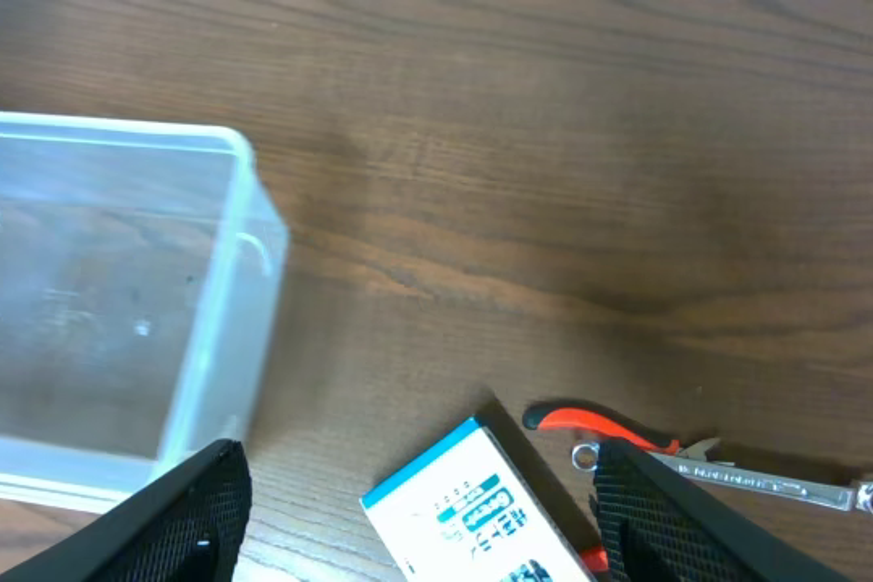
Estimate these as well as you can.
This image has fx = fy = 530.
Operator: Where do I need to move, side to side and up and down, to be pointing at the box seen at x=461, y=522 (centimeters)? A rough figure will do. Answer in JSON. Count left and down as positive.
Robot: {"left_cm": -2, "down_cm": 14}
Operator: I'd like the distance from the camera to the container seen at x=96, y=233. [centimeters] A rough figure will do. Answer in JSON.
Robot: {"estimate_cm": 37}
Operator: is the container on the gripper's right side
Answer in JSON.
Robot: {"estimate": false}
